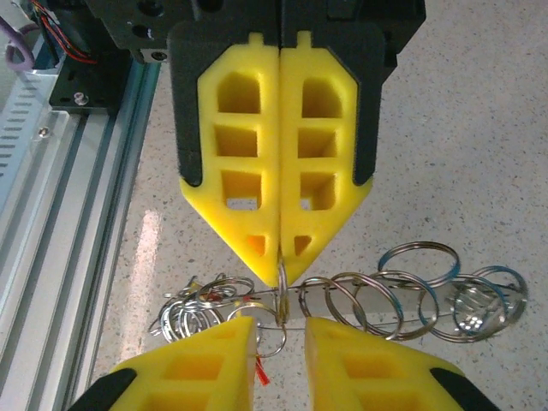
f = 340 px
[request] I'd like the distance from the camera to the spot at pixel (x=391, y=218). In cm, please.
[reply] 31.5
[request] I want the depth gap: how far behind the spot at pixel (x=223, y=50) is the spot at pixel (x=479, y=122) (cm)?
[reply] 29.3
[request] How far into the scene is the spot at pixel (x=60, y=367), counting from the camera (cm)?
[reply] 25.0
[request] How far is the spot at pixel (x=268, y=273) from me, looking through this camera (cm)?
[reply] 9.0
[request] From where this photo was taken, how far away is the spot at pixel (x=445, y=139) (cm)?
[reply] 35.8
[request] So how far away from us is the spot at pixel (x=64, y=28) in this picture (cm)?
[reply] 33.7
